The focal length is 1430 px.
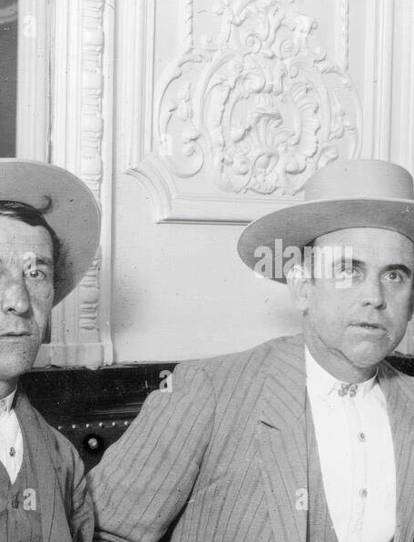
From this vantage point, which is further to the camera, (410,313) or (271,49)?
(271,49)

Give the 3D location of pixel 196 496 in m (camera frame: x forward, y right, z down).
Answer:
(2.78, -0.02, 0.44)

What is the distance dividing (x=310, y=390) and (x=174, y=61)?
95 cm

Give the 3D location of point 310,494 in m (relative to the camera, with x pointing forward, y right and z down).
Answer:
(2.76, 0.20, 0.43)

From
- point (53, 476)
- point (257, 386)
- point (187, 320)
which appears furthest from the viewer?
point (187, 320)

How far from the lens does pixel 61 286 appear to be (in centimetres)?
267

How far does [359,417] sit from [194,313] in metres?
0.71

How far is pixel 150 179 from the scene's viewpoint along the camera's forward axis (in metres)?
3.35

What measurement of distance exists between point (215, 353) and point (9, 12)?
3.08 feet

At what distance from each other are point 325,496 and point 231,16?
1.29 meters

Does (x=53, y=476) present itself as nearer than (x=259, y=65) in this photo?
Yes

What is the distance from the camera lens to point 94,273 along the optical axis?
3.28m

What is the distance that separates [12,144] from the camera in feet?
10.5

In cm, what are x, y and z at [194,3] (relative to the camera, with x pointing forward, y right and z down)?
(343, -3, -63)

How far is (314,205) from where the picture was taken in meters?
2.82

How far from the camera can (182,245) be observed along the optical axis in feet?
11.2

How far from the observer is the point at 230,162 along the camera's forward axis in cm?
350

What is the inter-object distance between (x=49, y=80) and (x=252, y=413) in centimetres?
92

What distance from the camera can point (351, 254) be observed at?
283 centimetres

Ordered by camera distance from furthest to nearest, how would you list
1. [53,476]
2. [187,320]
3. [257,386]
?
[187,320], [257,386], [53,476]

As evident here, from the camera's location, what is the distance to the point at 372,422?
2.85 meters

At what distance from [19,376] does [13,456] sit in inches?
9.8

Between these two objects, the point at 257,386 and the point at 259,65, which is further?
the point at 259,65
